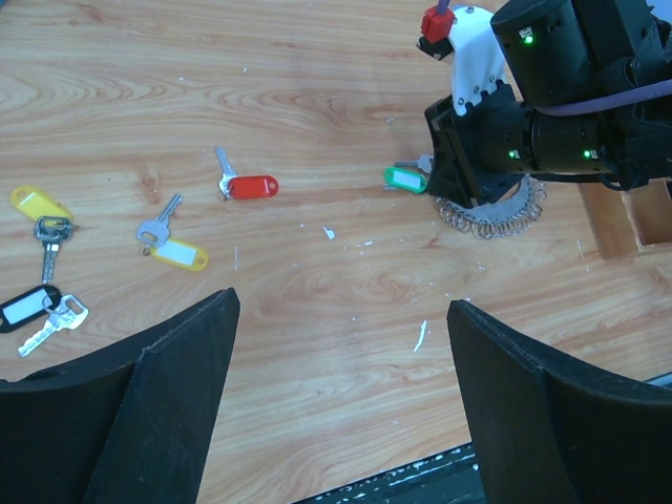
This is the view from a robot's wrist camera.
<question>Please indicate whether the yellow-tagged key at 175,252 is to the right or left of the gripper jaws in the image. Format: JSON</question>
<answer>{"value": "left"}</answer>
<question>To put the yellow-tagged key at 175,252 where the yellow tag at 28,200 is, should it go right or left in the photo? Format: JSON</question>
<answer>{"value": "left"}</answer>
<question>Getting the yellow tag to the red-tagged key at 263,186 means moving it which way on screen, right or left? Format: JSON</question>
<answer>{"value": "right"}</answer>
